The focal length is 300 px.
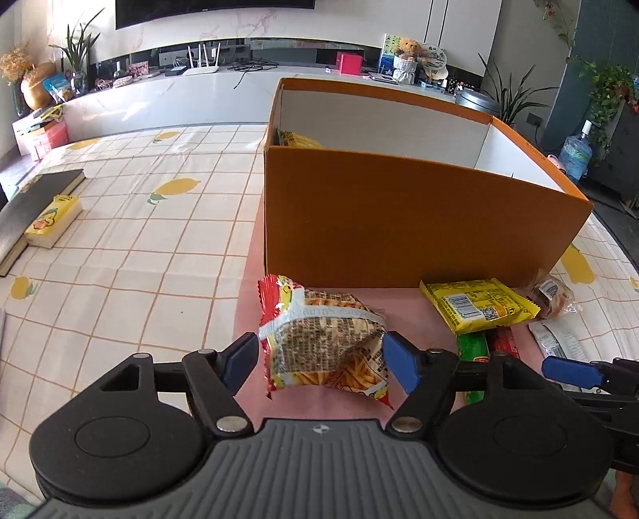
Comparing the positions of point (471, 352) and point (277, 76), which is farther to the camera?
point (277, 76)

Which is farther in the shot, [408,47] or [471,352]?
[408,47]

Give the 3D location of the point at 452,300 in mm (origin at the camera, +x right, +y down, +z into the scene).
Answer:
(99, 24, 209)

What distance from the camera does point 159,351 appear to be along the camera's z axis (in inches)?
7.21

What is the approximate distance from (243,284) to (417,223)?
14.1cm

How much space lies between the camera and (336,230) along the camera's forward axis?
0.196 meters

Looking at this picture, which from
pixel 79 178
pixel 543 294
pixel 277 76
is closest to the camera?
pixel 543 294

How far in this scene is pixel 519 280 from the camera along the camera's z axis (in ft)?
0.841

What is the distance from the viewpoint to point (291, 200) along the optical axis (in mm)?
176

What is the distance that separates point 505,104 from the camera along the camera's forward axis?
154.6cm

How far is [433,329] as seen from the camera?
22.2cm

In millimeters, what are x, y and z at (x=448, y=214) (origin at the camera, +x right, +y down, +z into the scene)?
(88, -36, 190)

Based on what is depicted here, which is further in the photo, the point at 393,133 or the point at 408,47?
the point at 408,47

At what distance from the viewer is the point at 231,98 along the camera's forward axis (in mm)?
1394

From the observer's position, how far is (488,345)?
20.0 cm

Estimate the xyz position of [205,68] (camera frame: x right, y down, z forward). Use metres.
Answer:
(-0.663, -1.142, 1.331)

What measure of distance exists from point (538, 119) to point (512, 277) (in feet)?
8.103

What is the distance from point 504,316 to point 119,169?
1.614ft

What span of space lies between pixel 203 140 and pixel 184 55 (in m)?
1.559

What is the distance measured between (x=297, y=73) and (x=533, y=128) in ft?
6.284

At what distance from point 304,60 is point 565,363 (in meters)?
1.934

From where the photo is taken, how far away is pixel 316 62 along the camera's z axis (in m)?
1.527

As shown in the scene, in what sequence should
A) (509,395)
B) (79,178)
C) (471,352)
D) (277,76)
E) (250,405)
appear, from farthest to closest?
(277,76) → (79,178) → (471,352) → (250,405) → (509,395)
